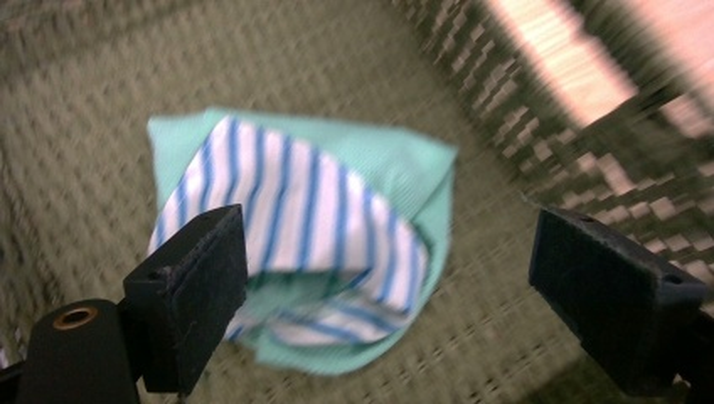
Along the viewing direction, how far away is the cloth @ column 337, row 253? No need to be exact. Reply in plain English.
It's about 7 inches away.
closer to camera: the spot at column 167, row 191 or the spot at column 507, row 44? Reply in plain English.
It looks like the spot at column 507, row 44 is nearer.
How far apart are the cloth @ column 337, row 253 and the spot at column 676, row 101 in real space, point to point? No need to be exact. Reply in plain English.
Roughly 5 inches in a straight line.
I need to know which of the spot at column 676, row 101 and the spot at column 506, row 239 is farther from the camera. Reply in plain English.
The spot at column 506, row 239 is further away.
